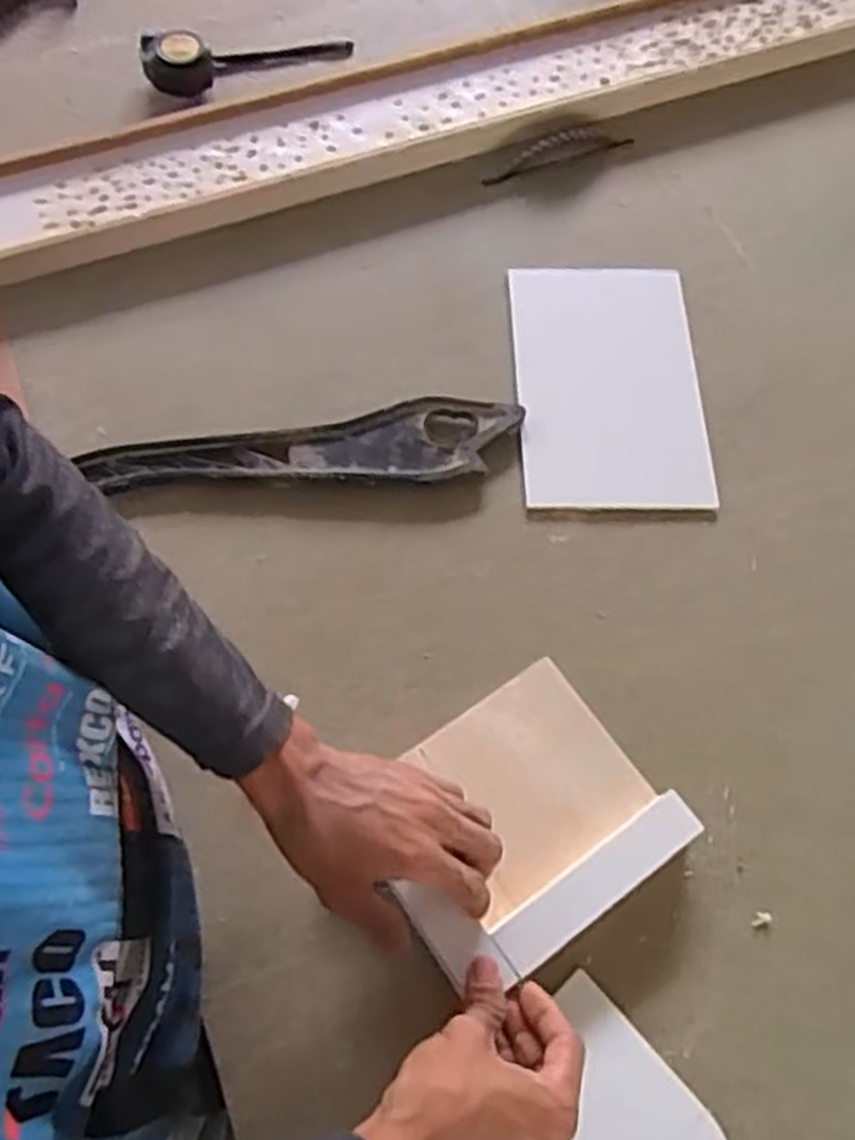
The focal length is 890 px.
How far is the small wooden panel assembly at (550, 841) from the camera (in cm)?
57.3
